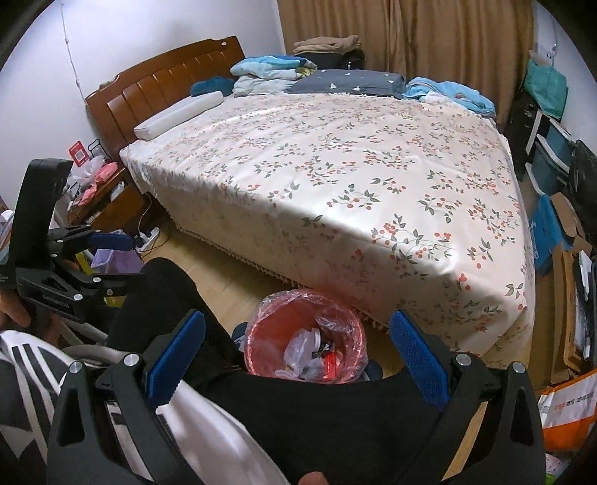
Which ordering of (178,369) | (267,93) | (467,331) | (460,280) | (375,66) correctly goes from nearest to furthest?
(178,369) → (460,280) → (467,331) → (267,93) → (375,66)

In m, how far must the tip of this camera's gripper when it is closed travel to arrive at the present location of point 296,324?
0.600

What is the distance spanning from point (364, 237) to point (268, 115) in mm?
786

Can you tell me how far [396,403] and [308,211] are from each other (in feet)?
1.200

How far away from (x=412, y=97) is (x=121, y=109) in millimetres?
1800

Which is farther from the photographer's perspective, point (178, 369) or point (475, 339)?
point (475, 339)

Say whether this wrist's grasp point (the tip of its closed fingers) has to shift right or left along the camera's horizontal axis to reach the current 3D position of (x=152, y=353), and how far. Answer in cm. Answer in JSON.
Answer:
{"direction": "left", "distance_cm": 5.7}

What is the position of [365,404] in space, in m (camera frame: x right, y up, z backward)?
(0.086, -0.189, -0.223)

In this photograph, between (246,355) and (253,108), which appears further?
(253,108)

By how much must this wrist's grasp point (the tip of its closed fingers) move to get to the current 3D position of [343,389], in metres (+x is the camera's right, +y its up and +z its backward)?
(0.062, -0.146, -0.124)

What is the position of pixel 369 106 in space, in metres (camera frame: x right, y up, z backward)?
(0.316, 0.603, -0.807)

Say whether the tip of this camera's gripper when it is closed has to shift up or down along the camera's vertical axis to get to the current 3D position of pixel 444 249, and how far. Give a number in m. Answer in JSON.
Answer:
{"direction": "up", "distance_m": 0.035}

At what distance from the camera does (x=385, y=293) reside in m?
0.451

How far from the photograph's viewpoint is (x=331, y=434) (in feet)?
0.632

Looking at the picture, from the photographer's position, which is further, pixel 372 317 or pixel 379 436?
pixel 372 317

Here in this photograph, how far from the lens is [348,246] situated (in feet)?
1.400

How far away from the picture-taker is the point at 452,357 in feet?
0.214

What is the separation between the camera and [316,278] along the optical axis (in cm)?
60.0

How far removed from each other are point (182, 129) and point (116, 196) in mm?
578

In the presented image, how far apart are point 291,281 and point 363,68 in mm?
2246

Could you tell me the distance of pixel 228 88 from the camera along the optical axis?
129.8 centimetres

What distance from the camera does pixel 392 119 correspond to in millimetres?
691

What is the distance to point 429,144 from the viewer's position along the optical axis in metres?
0.553

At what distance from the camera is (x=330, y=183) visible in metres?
0.485

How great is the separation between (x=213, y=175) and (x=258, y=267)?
1.171 ft

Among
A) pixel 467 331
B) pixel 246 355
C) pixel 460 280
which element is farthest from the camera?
pixel 246 355

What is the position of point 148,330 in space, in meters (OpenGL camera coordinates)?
(-0.249, -0.139, -0.314)
